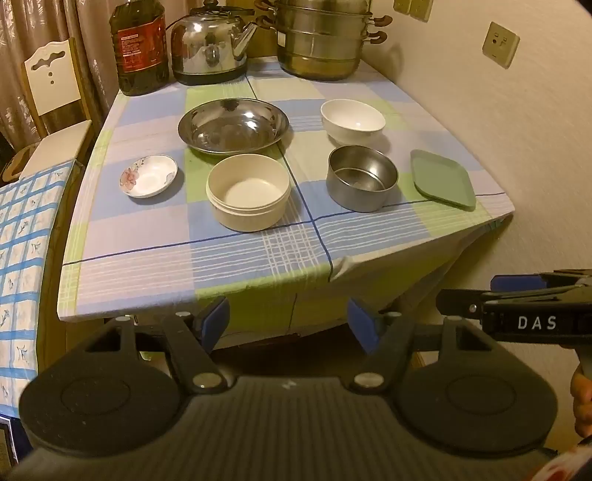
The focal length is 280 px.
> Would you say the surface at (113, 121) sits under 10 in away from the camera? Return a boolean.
false
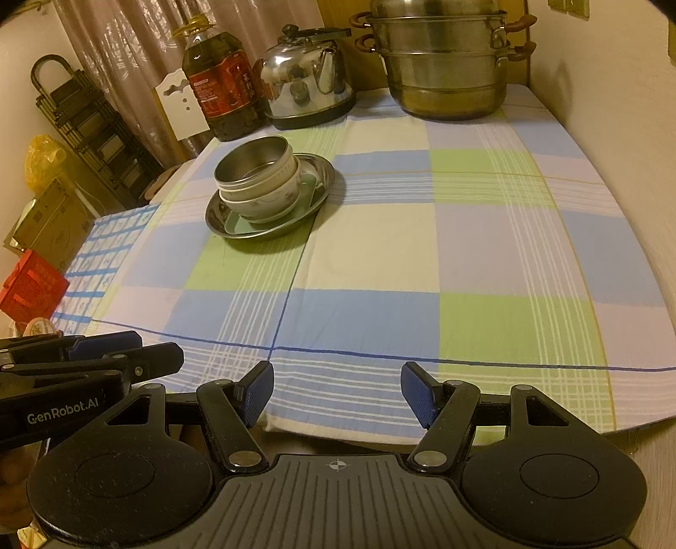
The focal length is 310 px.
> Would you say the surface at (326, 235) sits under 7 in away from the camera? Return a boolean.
false
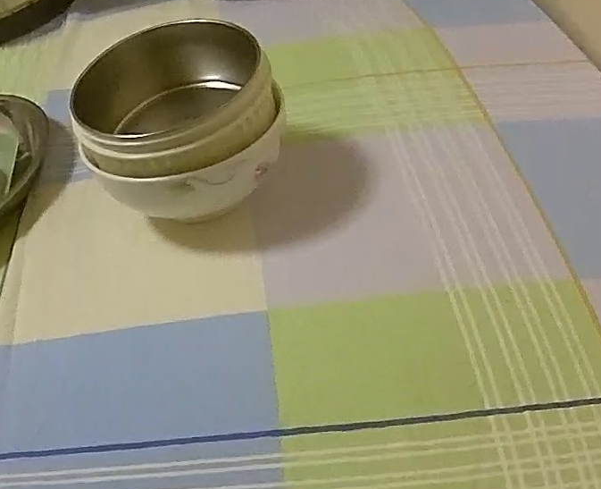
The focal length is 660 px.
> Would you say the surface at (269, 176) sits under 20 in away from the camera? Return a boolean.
true
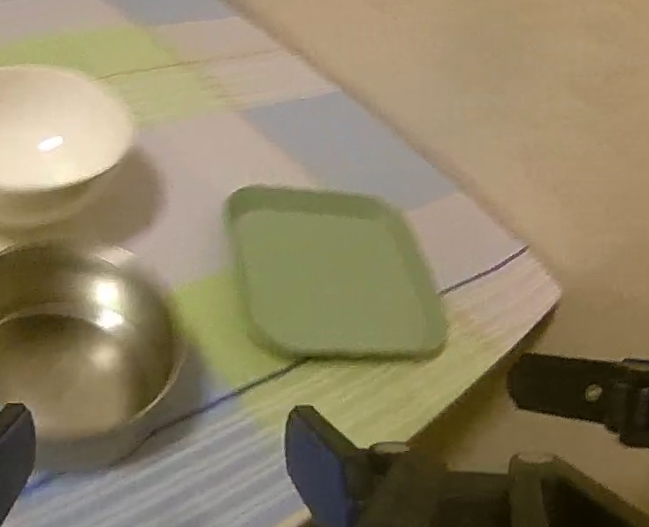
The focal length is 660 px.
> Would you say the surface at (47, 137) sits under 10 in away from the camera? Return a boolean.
false
